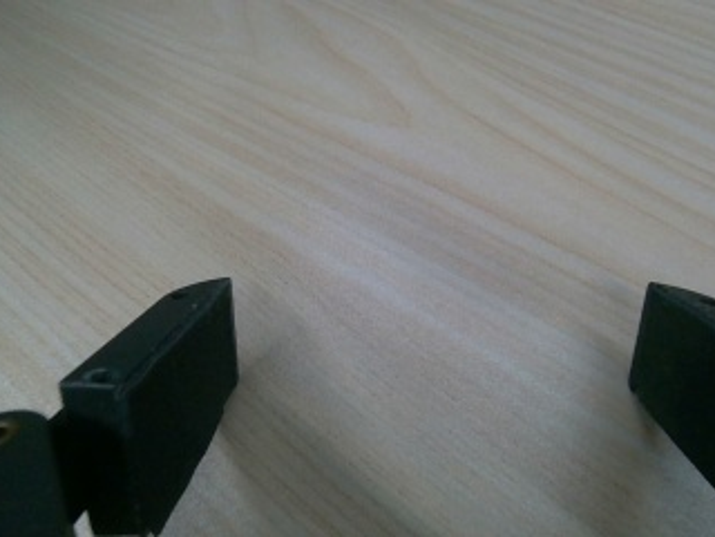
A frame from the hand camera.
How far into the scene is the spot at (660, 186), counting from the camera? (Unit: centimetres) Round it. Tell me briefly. Somewhere near 12 cm.
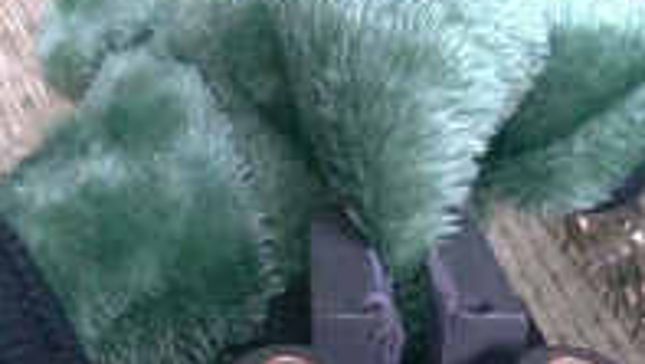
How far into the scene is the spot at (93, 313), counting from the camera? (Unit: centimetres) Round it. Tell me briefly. Somewhere near 9 cm.
